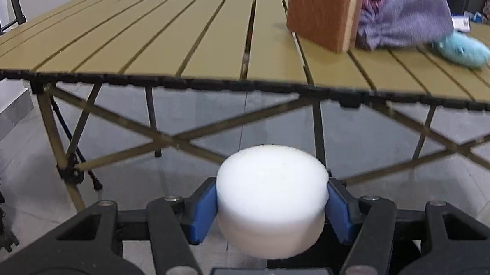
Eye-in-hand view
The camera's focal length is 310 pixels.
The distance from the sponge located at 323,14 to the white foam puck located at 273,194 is 27.8 centimeters.
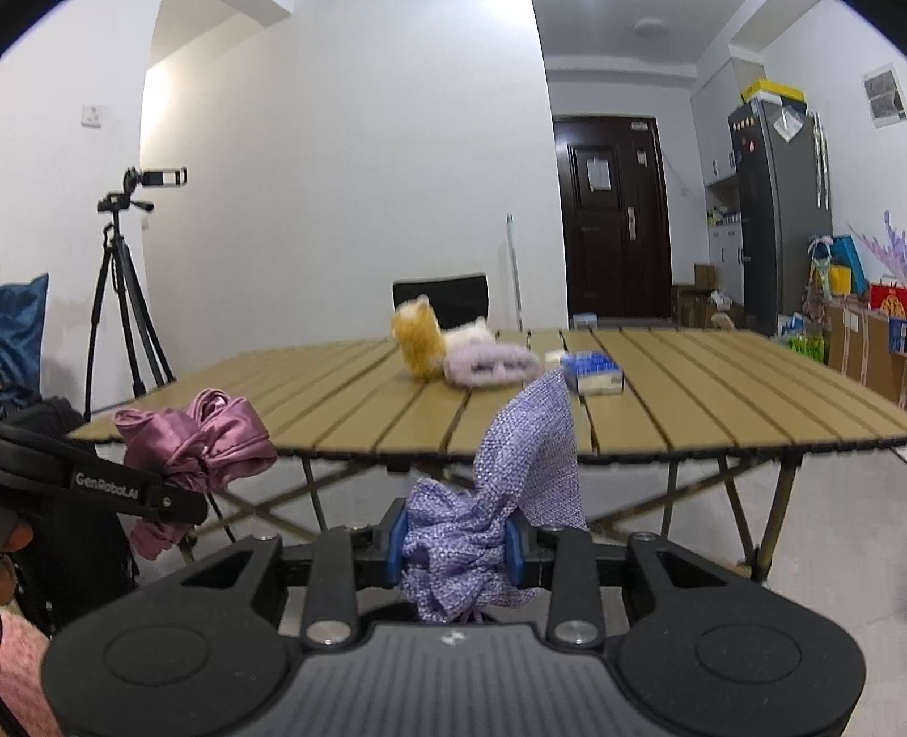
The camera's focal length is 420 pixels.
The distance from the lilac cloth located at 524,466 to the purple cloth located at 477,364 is 33.6 centimeters.
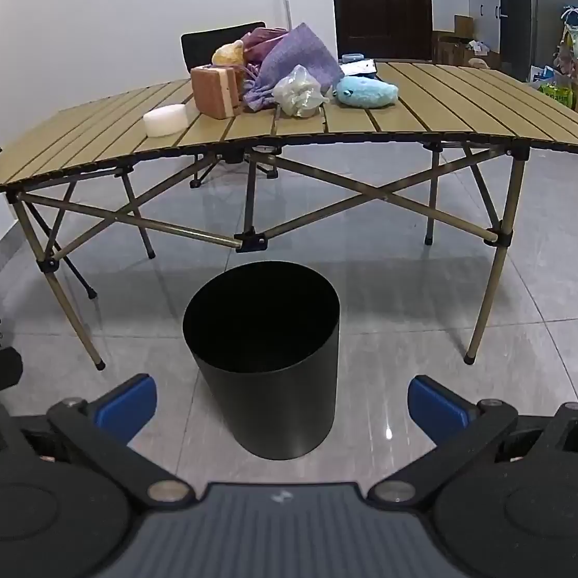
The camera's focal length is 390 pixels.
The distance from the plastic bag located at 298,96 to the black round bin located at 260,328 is 40.2 centimeters.
